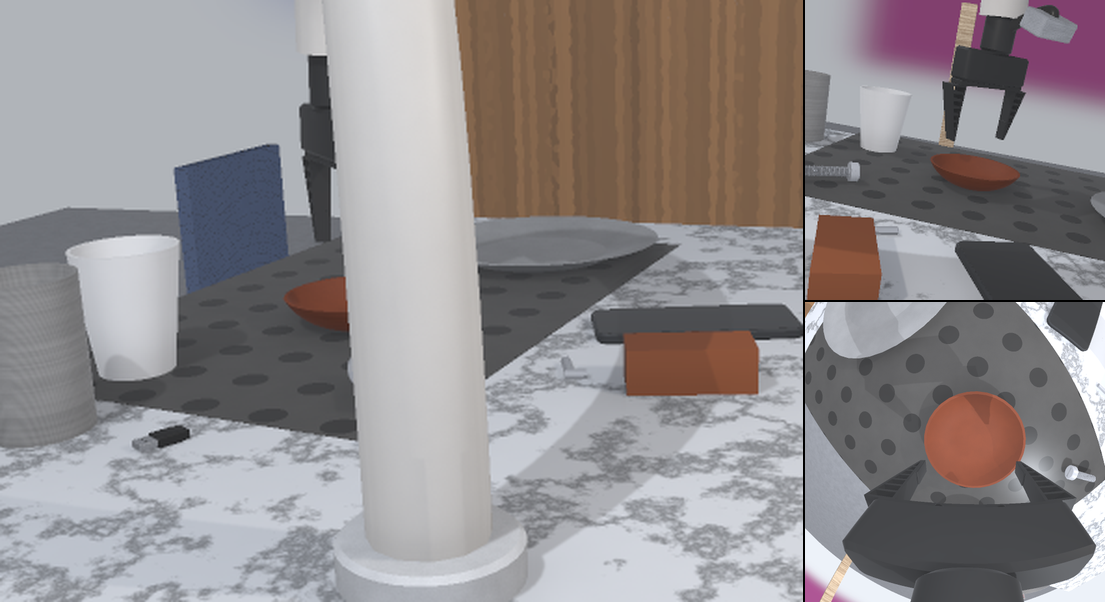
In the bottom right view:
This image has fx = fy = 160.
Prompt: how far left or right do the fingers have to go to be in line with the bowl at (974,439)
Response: Right by 0.2 in

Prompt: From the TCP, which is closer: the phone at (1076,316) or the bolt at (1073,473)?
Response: The bolt

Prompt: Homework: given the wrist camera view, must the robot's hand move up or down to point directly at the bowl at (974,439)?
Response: Up

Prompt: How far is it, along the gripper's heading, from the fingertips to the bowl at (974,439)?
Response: 2.2 in

